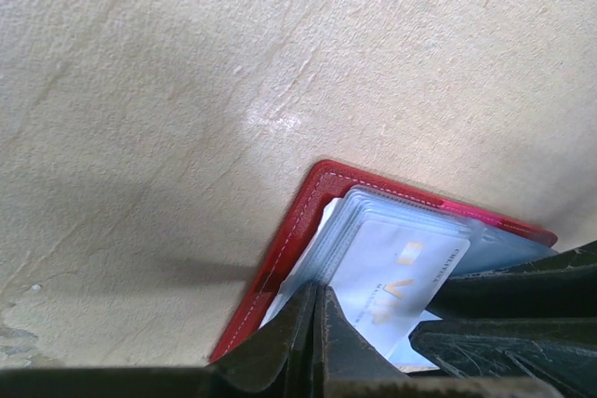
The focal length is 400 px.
Query: how far ahead along the gripper direction is the pale VIP card at pixel (401, 259)
Reply in plain English.
Result: Approx. 14 millimeters.
Query: does the gripper's pointing line pass within 14 millimeters of the pale VIP card at pixel (401, 259)
Answer yes or no.
Result: No
